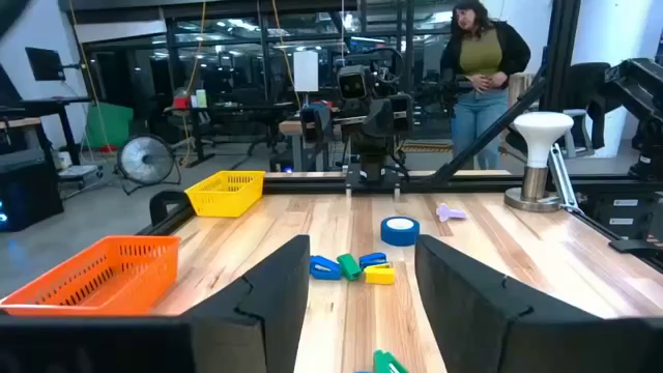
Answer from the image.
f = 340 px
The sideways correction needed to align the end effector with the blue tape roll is 9 centimetres to the right.
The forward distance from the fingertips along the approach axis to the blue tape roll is 38 centimetres.
